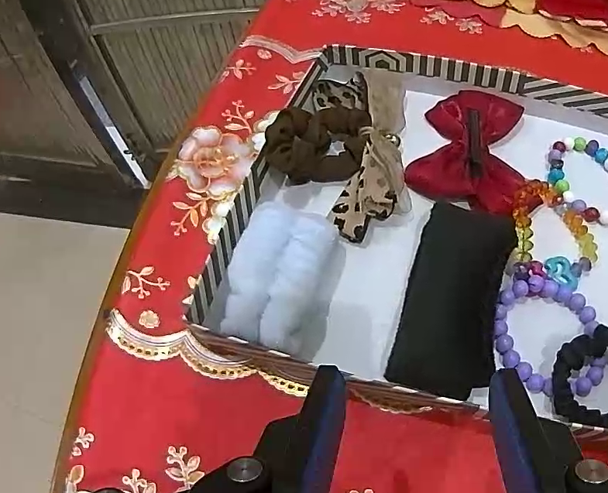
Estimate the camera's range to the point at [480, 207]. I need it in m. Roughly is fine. Roughly 0.27 meters.
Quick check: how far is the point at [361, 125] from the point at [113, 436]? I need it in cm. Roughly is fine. It's about 25 centimeters.
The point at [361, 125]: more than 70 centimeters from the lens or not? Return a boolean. false
